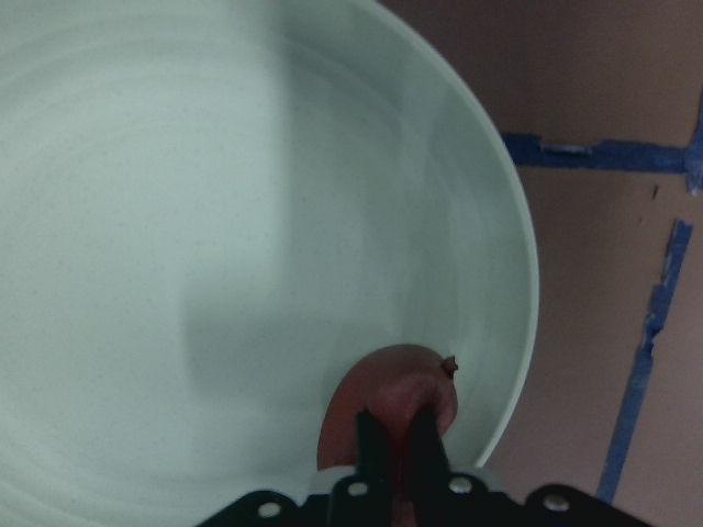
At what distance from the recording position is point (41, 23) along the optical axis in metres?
0.115

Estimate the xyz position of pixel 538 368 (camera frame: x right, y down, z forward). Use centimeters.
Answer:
(7.0, 3.9, 19.4)

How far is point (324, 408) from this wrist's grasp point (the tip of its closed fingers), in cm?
2.9

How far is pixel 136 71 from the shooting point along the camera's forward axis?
13.2 cm

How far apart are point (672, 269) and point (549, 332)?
5.3 centimetres

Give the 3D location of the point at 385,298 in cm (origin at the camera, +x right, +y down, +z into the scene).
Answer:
(1.0, 1.1, 16.9)

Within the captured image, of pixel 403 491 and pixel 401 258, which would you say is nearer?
pixel 403 491

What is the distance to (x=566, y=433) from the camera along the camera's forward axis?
0.679ft

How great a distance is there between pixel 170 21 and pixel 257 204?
53mm

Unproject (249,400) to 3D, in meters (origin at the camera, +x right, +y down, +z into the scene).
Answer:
(-0.035, 0.045, 0.171)

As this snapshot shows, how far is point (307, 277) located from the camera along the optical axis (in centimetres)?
16.2

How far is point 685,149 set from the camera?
176mm

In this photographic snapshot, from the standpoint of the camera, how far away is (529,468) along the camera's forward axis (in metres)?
0.209

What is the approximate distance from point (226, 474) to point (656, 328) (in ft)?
0.561

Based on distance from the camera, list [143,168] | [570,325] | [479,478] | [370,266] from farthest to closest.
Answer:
[570,325]
[370,266]
[143,168]
[479,478]

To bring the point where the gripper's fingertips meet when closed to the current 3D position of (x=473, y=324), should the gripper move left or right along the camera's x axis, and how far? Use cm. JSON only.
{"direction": "right", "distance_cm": 2.8}

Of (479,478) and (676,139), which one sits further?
(676,139)

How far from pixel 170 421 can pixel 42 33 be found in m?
0.119

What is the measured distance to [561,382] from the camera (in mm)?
198

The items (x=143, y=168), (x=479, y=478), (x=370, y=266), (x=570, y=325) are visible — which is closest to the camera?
(x=479, y=478)

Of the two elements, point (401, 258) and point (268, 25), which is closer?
point (268, 25)

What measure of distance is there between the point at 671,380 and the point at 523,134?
4.98 inches

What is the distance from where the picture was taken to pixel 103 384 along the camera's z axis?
0.533 ft

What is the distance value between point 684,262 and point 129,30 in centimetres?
20.0

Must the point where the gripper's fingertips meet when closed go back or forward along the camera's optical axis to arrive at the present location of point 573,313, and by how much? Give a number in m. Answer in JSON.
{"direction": "forward", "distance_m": 0.028}

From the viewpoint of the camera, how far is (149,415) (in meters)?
0.169

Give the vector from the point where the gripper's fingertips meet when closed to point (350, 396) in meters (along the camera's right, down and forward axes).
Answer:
(-0.014, -0.015, 0.002)
